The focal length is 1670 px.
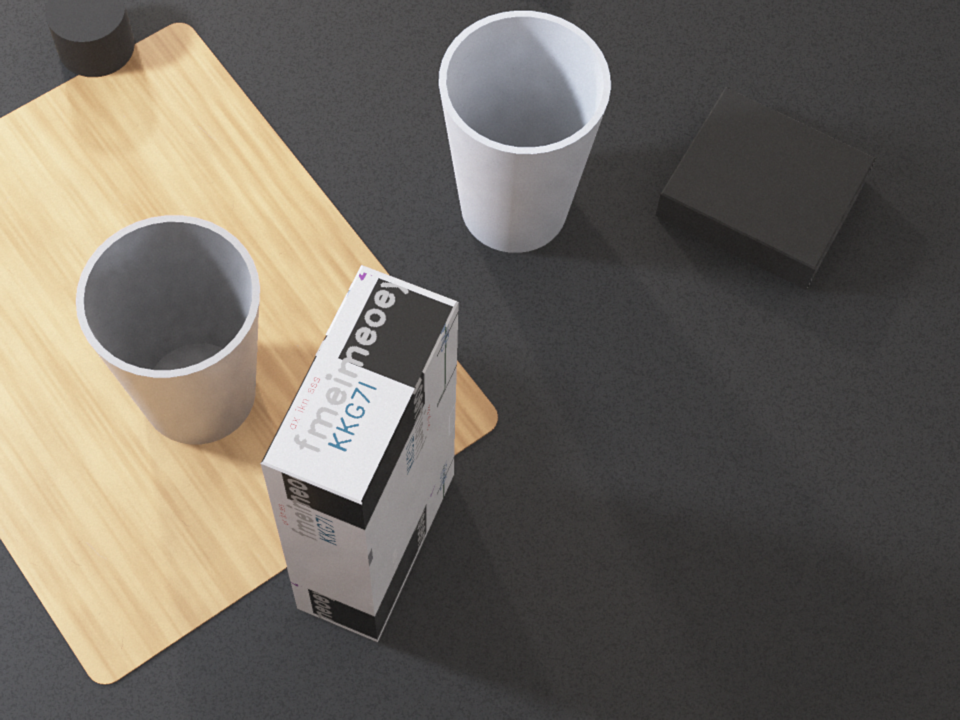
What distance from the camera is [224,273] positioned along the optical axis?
2.333 feet

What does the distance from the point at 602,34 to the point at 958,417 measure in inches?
10.36

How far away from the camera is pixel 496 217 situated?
2.507ft

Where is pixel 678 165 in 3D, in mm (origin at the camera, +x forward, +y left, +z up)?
(796, -95, 93)

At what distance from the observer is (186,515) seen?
0.737 meters

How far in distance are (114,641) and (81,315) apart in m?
0.144

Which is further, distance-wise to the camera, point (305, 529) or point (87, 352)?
point (87, 352)

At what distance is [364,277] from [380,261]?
19.8 centimetres

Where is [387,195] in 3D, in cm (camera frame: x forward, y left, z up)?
(81.0, 4.5, 8.0)

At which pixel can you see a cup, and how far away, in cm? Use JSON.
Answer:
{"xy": [176, 321], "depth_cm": 75.0}

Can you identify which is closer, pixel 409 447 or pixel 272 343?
pixel 409 447

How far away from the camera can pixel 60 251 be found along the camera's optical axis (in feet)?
2.596

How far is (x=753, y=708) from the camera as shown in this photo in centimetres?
70.7

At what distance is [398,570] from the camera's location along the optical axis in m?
0.695

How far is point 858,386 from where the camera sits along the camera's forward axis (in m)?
0.773

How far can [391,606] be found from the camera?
714 mm

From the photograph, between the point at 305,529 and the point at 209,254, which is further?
the point at 209,254

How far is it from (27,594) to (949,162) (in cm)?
48.2
